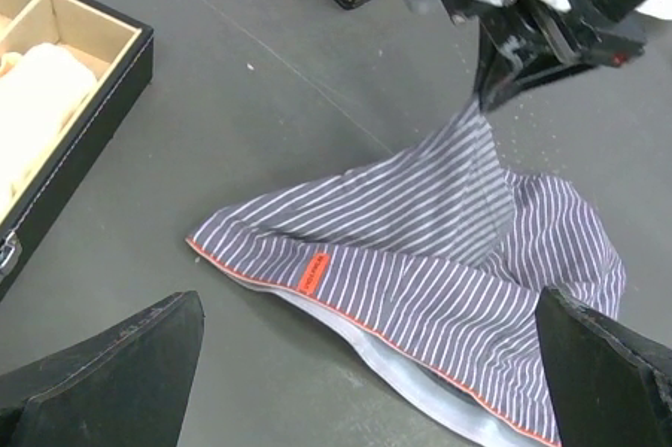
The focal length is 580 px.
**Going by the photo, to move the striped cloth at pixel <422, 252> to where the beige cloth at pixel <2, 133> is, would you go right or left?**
left

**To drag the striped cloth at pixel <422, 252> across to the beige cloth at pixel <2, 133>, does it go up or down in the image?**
up

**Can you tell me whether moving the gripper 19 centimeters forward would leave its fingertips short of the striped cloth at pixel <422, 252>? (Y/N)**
N

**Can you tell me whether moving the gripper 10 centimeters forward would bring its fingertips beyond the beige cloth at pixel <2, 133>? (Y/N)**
N

